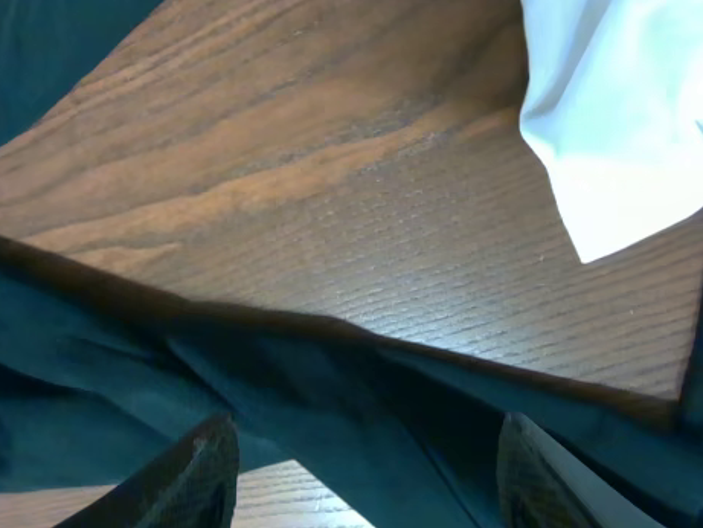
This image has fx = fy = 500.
[request] distance left right from fingers to the black cloth at column 46, row 391?
[reply] Estimate: 17.5 cm left.
[request] How far ahead along the tool axis is the black cloth at column 46, row 391 from the TCP?
[reply] About 14.1 cm, forward only.
